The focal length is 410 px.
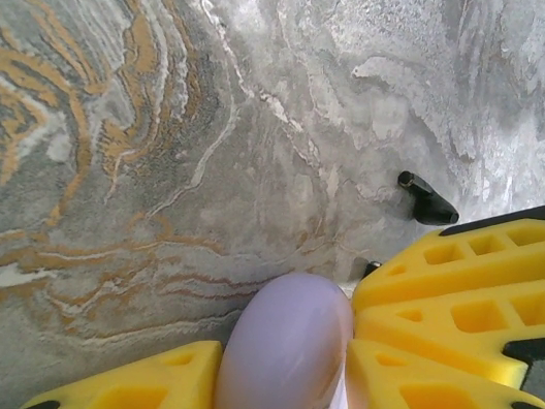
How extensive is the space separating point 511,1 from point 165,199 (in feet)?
0.731

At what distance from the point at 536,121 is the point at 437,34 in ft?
0.614

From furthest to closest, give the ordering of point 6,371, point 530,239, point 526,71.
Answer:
point 526,71, point 530,239, point 6,371

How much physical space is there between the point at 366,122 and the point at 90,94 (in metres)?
0.087

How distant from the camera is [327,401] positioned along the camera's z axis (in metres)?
0.090

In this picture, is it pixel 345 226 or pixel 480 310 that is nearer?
pixel 480 310

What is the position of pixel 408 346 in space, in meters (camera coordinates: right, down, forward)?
(0.030, 0.032, 0.089)

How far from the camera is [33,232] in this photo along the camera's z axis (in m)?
0.065

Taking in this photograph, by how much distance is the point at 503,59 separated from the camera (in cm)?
21.7

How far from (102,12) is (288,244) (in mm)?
69

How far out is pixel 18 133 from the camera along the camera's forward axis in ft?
0.200

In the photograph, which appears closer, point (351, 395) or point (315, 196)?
point (351, 395)

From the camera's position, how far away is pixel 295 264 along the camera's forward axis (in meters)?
0.115

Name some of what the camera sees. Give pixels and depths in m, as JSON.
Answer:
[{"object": "case", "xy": [283, 374], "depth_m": 0.077}]

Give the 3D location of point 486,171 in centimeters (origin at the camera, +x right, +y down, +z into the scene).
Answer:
(12.1, -1.8, 22.7)

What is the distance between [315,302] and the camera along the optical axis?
0.090m

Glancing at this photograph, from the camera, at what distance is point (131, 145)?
7.4cm

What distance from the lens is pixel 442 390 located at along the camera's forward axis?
2.64 inches
